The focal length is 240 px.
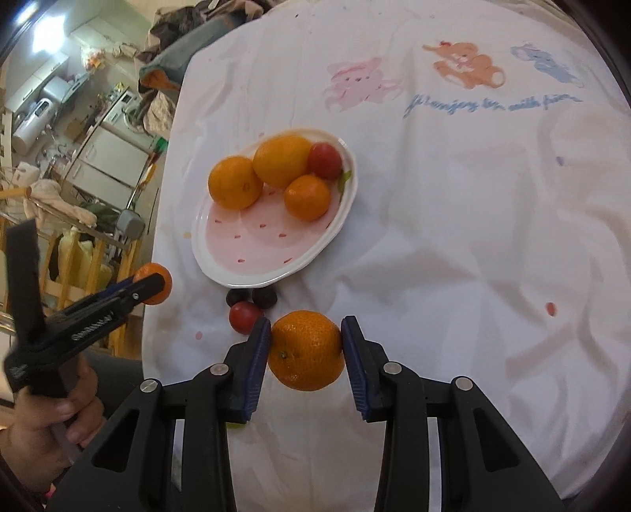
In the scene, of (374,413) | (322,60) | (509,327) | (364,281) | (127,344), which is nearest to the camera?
(374,413)

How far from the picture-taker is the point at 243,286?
0.204m

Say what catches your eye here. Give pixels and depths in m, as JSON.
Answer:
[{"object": "red tomato", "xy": [245, 317], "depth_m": 0.207}, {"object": "pink plate", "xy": [252, 252], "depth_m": 0.249}]

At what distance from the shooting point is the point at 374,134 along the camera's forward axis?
22.5 cm

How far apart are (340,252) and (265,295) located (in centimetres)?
7.6

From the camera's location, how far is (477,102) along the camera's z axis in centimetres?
17.2

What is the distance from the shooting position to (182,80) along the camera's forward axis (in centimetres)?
37.6

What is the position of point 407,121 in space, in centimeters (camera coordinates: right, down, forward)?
(10.4, -14.5, 20.5)

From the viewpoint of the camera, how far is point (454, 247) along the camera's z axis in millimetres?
155

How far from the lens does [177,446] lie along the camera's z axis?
14.2cm

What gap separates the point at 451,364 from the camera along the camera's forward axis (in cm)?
12.5

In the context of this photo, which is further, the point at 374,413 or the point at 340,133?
the point at 340,133

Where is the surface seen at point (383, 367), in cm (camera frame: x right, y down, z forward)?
(2.8, 3.8, 7.9)

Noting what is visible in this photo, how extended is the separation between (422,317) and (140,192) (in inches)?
102.07

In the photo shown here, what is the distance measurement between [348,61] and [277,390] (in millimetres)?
452

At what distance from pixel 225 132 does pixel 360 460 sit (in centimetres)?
44.6

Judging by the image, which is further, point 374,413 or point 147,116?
point 147,116

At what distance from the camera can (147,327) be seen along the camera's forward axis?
267mm
